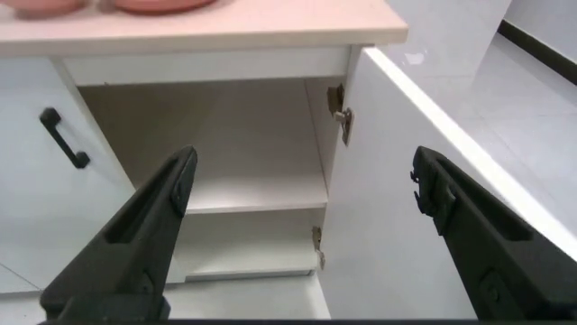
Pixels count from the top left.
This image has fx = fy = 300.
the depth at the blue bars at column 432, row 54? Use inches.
blue bars not found
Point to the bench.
column 270, row 24
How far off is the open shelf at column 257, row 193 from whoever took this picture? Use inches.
24.1 inches
